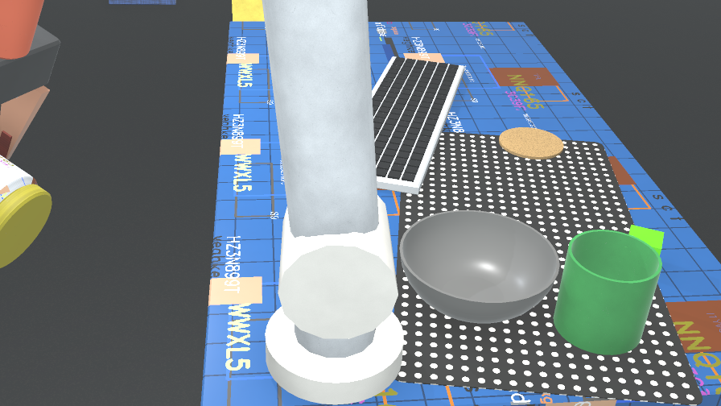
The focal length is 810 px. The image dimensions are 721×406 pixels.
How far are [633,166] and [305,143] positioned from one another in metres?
0.68

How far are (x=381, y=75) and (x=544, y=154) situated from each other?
0.36 meters

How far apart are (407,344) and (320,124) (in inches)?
11.58

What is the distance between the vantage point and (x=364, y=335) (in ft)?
2.47

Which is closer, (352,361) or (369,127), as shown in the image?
(369,127)

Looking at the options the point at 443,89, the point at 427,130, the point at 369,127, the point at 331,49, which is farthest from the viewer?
the point at 443,89

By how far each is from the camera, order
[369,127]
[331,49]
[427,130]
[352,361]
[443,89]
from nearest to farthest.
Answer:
1. [331,49]
2. [369,127]
3. [352,361]
4. [427,130]
5. [443,89]

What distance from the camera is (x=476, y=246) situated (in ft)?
3.06

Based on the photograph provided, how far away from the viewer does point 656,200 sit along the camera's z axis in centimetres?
108.7

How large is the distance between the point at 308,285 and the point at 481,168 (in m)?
0.52

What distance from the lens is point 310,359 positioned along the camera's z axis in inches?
29.41

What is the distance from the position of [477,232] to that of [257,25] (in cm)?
83.2

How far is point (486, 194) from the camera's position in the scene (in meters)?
1.08

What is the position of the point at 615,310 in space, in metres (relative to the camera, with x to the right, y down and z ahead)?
(0.247, 0.104, 0.791)

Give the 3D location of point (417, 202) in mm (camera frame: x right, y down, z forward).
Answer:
(73, -1, 1054)

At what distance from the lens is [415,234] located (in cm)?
90.3

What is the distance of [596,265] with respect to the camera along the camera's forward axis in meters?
0.87

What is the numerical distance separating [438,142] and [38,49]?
2.228 ft

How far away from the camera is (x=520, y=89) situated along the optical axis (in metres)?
1.38

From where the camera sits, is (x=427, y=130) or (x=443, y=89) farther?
(x=443, y=89)

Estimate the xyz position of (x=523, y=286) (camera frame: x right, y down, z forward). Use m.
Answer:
(0.178, 0.091, 0.890)

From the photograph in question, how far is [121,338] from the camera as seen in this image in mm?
1851

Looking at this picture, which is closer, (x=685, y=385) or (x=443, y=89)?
(x=685, y=385)
